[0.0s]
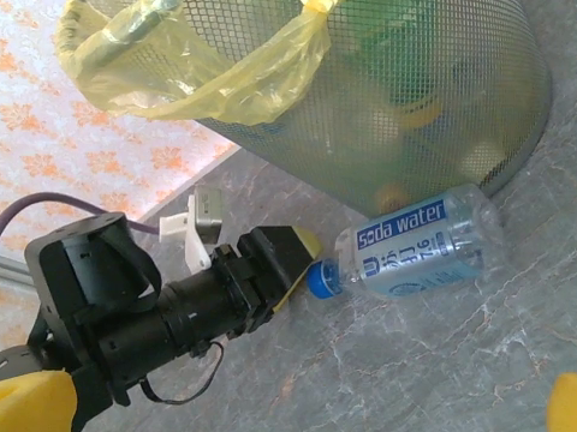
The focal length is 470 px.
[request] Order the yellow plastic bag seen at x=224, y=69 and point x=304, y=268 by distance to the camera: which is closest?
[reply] yellow plastic bag seen at x=224, y=69
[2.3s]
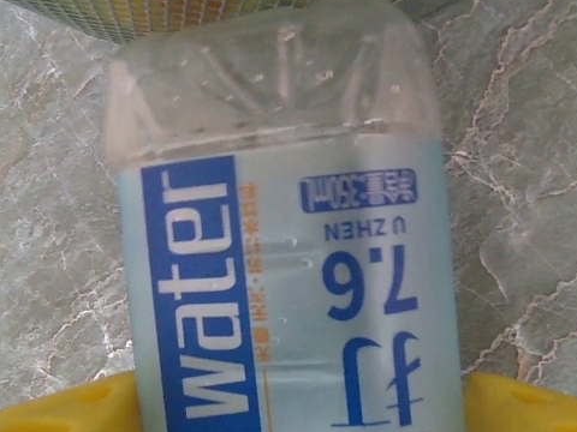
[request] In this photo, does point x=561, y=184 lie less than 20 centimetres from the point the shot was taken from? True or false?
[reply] true
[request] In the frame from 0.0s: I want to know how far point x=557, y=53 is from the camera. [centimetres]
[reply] 37.5
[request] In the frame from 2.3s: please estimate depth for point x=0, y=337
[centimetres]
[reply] 15.7
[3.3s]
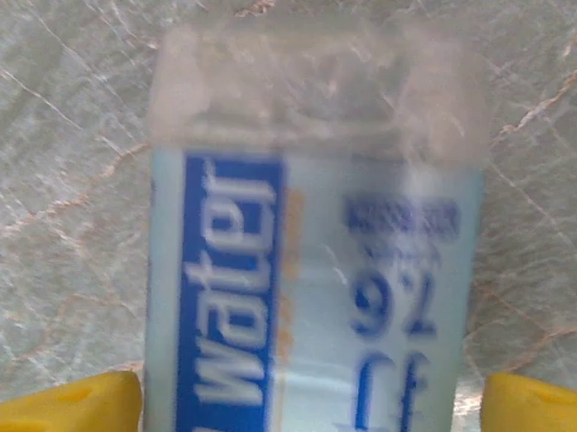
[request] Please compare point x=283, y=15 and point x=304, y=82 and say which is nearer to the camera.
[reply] point x=304, y=82
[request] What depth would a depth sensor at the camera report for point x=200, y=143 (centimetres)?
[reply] 7.9
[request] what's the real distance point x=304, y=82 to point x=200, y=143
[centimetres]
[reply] 2.0
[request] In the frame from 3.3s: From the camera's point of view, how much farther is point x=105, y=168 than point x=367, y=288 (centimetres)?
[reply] 6.5
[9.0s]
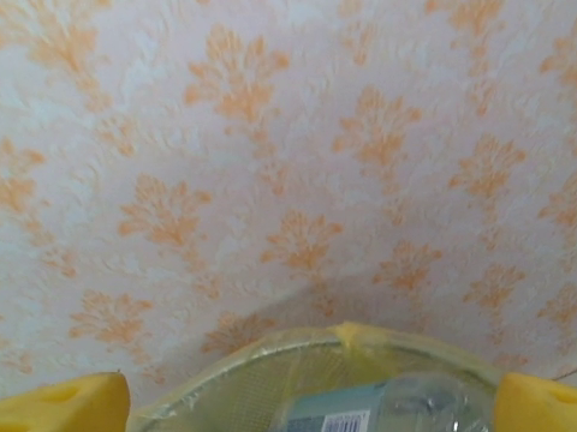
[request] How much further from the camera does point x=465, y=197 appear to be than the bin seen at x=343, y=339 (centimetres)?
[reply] 8.7
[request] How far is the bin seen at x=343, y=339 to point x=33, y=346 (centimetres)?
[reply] 22.1
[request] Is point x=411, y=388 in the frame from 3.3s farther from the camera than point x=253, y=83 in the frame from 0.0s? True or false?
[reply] false
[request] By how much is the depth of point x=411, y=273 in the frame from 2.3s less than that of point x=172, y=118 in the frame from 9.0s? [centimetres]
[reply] 20.1
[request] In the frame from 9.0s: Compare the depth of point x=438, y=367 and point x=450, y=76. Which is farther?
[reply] point x=450, y=76
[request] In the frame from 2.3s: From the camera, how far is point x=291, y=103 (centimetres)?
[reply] 6.4
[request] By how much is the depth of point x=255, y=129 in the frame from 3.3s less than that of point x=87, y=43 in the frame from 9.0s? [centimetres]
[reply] 15.8
